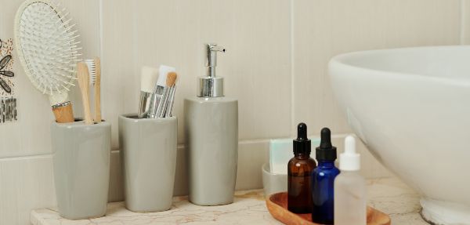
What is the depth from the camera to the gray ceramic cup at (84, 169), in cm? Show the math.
Edge pixels: (80, 119), (80, 219)
Physical size across the view ≈ 10.7 cm
Size in pixels = 219 - 119 = 100 px
Focal length ≈ 1030 px
Distance from the camera = focal length × physical size / size in pixels = 1030 × 10.7 / 100 = 110.2 cm
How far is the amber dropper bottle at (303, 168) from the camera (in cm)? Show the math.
Edge pixels: (301, 122), (301, 213)
Physical size across the view ≈ 9.6 cm
Size in pixels = 213 - 122 = 91 px
Distance from the camera = focal length × physical size / size in pixels = 1030 × 9.6 / 91 = 108.7 cm
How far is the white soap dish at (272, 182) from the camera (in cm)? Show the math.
Edge pixels: (267, 162), (267, 197)
Physical size across the view ≈ 3.9 cm
Size in pixels = 197 - 162 = 35 px
Distance from the camera = focal length × physical size / size in pixels = 1030 × 3.9 / 35 = 114.8 cm
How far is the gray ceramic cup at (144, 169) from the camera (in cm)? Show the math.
Edge pixels: (147, 118), (147, 212)
Physical size across the view ≈ 10.3 cm
Size in pixels = 212 - 118 = 94 px
Distance from the camera = focal length × physical size / size in pixels = 1030 × 10.3 / 94 = 112.9 cm
